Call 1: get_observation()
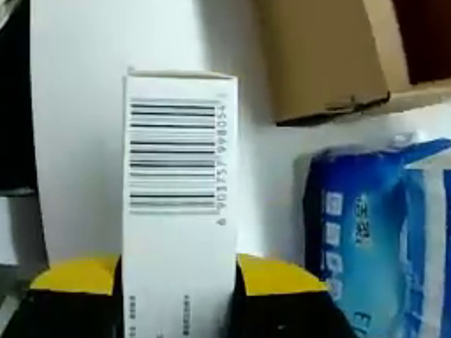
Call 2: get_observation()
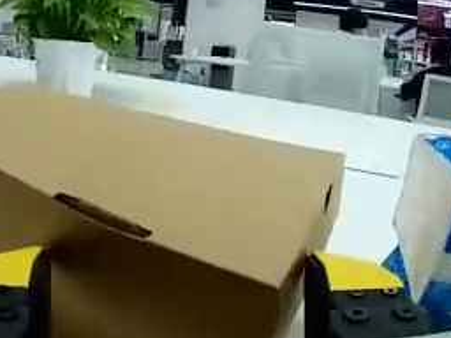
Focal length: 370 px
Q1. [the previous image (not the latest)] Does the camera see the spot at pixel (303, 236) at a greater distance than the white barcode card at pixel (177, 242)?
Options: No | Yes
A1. Yes

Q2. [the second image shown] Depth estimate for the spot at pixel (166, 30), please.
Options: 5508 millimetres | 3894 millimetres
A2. 5508 millimetres

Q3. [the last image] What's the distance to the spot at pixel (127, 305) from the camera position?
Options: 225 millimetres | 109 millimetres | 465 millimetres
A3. 109 millimetres

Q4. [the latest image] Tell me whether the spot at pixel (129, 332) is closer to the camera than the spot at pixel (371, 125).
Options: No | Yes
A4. Yes

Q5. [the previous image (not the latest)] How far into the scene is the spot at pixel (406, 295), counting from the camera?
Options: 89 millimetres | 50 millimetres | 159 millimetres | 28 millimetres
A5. 159 millimetres

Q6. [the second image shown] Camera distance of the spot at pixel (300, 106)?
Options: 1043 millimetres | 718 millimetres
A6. 1043 millimetres

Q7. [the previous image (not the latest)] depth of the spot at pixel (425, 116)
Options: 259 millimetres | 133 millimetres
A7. 259 millimetres

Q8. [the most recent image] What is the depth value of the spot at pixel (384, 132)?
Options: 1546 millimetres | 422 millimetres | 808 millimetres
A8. 808 millimetres

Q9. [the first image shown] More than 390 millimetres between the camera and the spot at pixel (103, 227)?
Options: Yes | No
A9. No

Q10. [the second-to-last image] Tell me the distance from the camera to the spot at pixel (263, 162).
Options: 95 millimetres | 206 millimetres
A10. 206 millimetres

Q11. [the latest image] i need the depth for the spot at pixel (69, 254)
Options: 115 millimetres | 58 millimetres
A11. 115 millimetres

